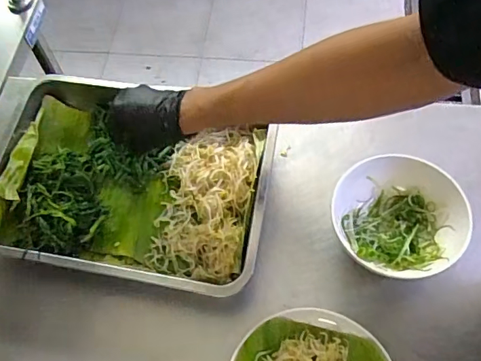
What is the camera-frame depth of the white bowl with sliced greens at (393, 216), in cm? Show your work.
Opposite edges: (331, 218), (473, 218)
True size parallel to the image plane ≈ 18.7 cm
Size in the image = 473 − 331 = 142 px
Focal length ≈ 460 px
Distance from the camera = focal length × true size ÷ size in the image = 460 × 18.7 ÷ 142 = 60.6 cm
